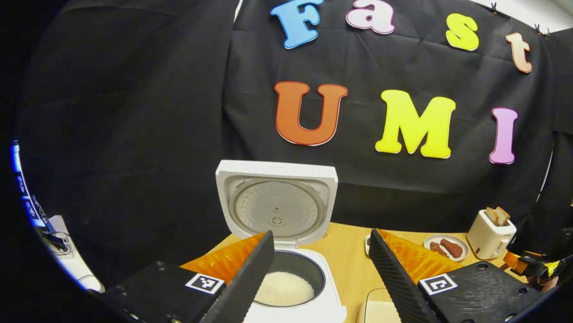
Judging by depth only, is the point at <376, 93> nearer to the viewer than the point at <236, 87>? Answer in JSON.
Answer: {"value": true}
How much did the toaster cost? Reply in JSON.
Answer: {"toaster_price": null, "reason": "can't tell from the photo"}
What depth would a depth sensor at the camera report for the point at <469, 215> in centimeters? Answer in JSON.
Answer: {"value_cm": 65.5}
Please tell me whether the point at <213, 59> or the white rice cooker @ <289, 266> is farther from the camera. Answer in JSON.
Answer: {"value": "point at <213, 59>"}
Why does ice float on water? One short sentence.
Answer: Ice floats because it is less dense than liquid water.
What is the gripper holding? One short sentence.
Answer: The gripper doesn't appear to be holding anything.
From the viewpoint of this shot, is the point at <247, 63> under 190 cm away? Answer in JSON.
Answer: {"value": true}
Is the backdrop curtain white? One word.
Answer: No
